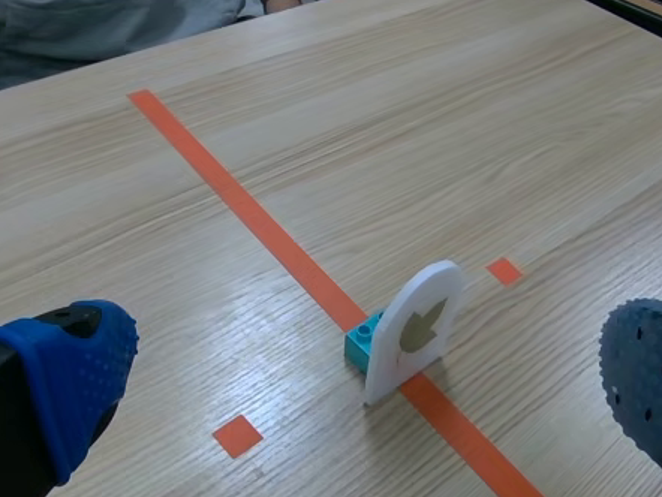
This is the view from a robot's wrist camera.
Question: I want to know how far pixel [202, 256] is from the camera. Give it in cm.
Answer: Maybe 39.5 centimeters.

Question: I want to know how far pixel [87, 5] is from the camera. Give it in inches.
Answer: 27.2 inches from the camera.

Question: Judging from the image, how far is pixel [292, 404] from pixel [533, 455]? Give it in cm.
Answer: Roughly 13.6 centimeters in a straight line.

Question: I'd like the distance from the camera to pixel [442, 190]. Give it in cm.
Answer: Depth: 46.1 centimeters.

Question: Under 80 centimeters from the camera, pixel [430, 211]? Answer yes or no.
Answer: Yes.

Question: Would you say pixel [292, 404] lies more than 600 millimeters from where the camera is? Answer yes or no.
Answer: No.

